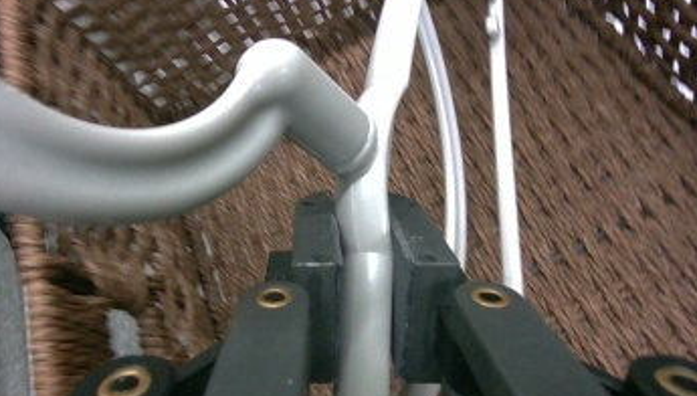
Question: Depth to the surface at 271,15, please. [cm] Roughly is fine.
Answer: About 25 centimetres from the camera.

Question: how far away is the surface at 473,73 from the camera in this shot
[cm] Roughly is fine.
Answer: 25 centimetres from the camera.

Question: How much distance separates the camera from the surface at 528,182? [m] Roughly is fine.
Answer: Around 0.22 metres.

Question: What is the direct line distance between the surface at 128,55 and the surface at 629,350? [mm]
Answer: They're about 276 millimetres apart.

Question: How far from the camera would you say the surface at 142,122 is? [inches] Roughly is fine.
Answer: About 9 inches.

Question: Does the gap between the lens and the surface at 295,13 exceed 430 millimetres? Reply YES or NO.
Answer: NO

